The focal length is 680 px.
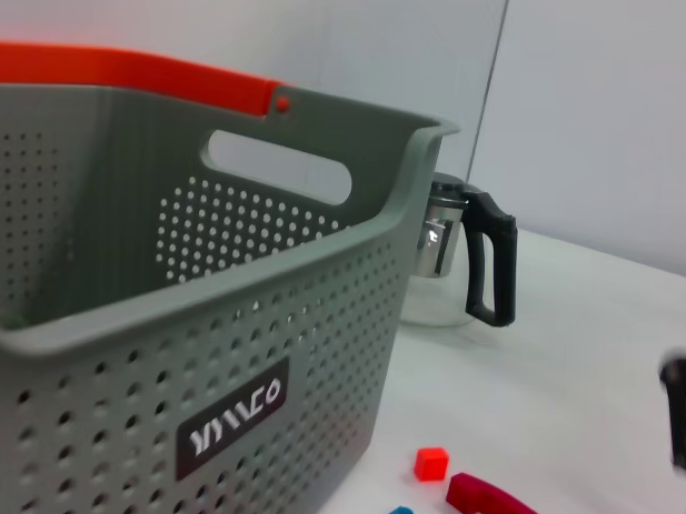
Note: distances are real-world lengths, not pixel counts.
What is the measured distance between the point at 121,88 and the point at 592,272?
582 millimetres

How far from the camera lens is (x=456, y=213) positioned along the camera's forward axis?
0.549 m

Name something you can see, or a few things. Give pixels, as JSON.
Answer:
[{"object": "glass pitcher", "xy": [460, 259]}]

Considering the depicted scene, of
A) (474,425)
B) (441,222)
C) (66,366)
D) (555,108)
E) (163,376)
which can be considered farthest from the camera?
(555,108)

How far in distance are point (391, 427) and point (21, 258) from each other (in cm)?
25.5

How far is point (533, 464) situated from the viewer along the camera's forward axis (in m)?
0.413

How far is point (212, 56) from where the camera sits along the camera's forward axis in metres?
0.517

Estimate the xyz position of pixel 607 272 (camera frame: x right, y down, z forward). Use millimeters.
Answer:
(314, 19, 814)

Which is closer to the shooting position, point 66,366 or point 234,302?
point 66,366

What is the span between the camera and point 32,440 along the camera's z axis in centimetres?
16.1

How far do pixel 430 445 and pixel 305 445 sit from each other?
151mm

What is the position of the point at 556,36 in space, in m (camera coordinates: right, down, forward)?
(0.272, -0.282, 0.874)

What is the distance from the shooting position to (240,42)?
535 mm

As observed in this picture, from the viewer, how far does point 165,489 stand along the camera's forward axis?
205 mm

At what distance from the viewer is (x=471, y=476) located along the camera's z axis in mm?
365

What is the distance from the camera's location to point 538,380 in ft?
1.702

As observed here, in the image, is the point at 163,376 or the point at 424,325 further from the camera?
the point at 424,325

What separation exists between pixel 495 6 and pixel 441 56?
0.134 metres
